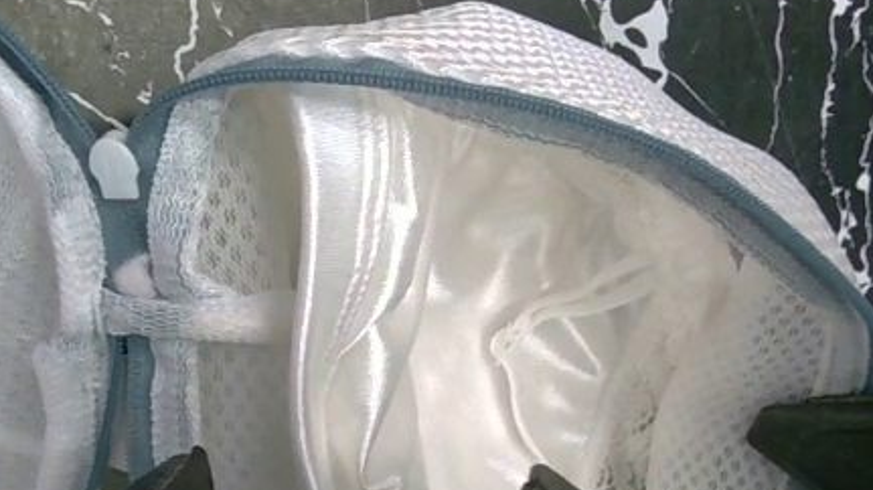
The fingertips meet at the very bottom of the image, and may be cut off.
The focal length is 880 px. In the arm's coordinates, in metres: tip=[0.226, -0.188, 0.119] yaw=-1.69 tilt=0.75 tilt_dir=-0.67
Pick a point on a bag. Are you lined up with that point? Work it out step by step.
Bag: at (414, 272)
Spot straight below the gripper: (321, 447)
Offset right in the image ≈ 0.029 m
Offset up in the image ≈ 0.029 m
Image right, in the arm's axes = (cos(yaw), sin(yaw)) = (cos(-1.69), sin(-1.69)) = (-0.119, -0.993)
Image up, in the arm's axes = (-sin(yaw), cos(yaw)) = (0.993, -0.119)
Move = offset right × image right + offset up × image up = 0.029 × (-0.119, -0.993) + 0.029 × (0.993, -0.119) = (0.025, -0.032) m
Target = tip + move = (0.226, -0.188) + (0.025, -0.032) = (0.251, -0.220) m
Distance to move = √(0.025² + (-0.032)²) = 0.041 m
Lined up (within 0.02 m)? 0.041 ≥ 0.02, so no
